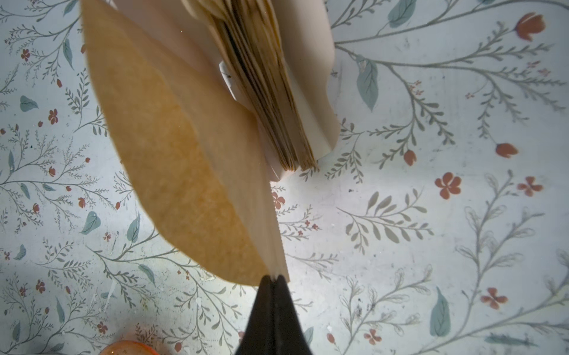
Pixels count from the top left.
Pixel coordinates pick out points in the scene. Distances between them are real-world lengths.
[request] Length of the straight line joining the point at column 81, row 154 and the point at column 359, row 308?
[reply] Approx. 0.320 m.
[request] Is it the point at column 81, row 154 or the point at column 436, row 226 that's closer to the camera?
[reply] The point at column 436, row 226.
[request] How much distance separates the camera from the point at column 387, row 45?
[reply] Approx. 0.148 m.
